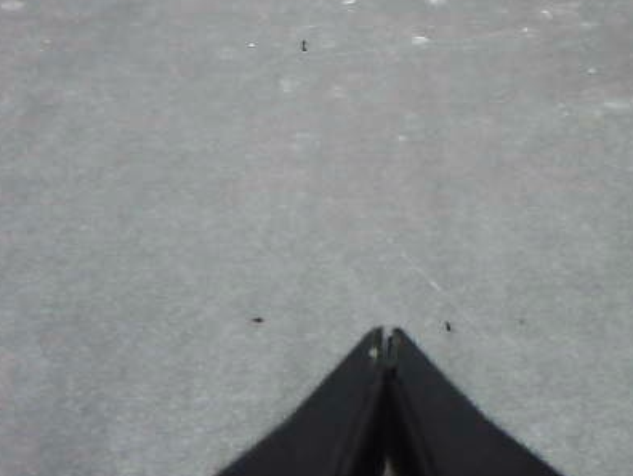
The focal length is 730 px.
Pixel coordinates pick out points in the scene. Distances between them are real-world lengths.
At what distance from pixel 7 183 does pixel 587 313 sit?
0.890 ft

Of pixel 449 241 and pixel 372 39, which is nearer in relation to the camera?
pixel 449 241

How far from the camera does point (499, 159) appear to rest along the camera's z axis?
36.3 centimetres

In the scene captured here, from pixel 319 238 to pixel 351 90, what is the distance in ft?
0.458

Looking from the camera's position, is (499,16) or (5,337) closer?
(5,337)

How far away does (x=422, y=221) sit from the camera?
1.068 ft

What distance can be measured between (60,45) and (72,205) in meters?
0.184

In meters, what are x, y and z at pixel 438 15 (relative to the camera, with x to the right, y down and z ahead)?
(0.087, -0.160, 0.511)

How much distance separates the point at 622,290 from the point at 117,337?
19.7 cm

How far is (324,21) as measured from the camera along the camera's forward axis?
20.00 inches

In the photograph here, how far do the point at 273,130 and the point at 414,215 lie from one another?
10.4 cm

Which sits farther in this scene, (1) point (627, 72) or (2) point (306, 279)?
(1) point (627, 72)

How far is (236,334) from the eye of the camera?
0.278 meters

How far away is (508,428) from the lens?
0.238m

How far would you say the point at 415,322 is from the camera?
0.278 meters

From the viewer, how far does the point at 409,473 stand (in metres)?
0.098

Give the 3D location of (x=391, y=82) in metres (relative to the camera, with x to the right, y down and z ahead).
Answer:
(0.045, -0.094, 0.432)

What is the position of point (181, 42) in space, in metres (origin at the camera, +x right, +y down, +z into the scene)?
(-0.088, -0.129, 0.484)

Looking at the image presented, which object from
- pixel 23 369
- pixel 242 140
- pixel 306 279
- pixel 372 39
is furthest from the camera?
pixel 372 39

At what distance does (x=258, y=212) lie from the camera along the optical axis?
336mm

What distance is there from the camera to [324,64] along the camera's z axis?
1.492 ft

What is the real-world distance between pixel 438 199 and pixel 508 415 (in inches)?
4.86

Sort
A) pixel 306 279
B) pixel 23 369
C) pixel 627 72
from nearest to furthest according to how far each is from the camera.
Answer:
pixel 23 369, pixel 306 279, pixel 627 72
